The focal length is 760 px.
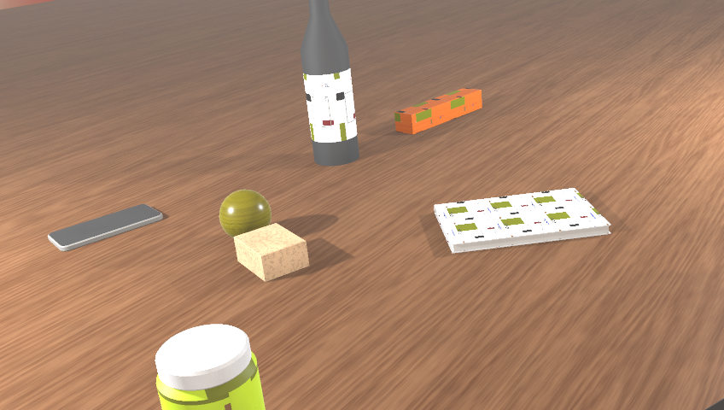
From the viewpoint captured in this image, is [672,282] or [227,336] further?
[672,282]

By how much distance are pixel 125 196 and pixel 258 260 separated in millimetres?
429

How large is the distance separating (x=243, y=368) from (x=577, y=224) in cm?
50.8

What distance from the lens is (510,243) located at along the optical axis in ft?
2.920

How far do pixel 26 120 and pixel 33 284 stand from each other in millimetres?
996

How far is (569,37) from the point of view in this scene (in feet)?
6.805

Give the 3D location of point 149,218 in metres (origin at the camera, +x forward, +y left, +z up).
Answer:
(1.074, 0.301, -0.019)

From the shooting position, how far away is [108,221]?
1077 millimetres

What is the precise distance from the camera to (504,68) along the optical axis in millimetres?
1787

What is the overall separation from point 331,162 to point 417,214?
27.0 centimetres

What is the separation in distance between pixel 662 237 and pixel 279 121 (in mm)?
866

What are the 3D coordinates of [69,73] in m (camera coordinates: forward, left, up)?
(2.341, 0.903, 0.405)

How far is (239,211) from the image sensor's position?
0.944 meters

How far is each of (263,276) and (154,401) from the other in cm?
22.8

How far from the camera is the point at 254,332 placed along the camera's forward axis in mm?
763

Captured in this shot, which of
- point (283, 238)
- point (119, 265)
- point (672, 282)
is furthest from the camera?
point (119, 265)

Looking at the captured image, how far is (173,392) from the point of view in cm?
52.3

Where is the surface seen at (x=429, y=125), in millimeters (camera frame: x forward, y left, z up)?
(1380, -122, 144)

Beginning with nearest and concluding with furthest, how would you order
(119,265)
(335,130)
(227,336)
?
(227,336) → (119,265) → (335,130)

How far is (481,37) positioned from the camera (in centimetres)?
221.4

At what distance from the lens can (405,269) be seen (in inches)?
33.90

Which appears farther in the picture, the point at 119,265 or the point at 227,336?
the point at 119,265

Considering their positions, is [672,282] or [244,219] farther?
[244,219]
